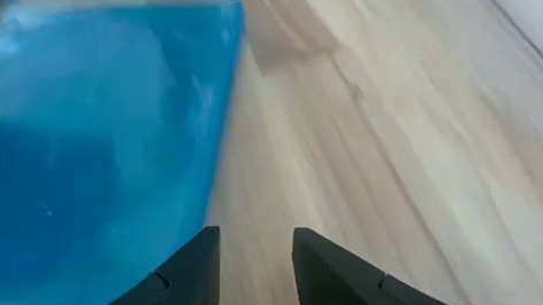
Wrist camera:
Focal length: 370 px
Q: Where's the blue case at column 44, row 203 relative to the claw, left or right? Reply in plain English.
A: Left for the blue case at column 44, row 203.
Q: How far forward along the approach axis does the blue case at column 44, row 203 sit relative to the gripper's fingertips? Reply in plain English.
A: Roughly 43mm.
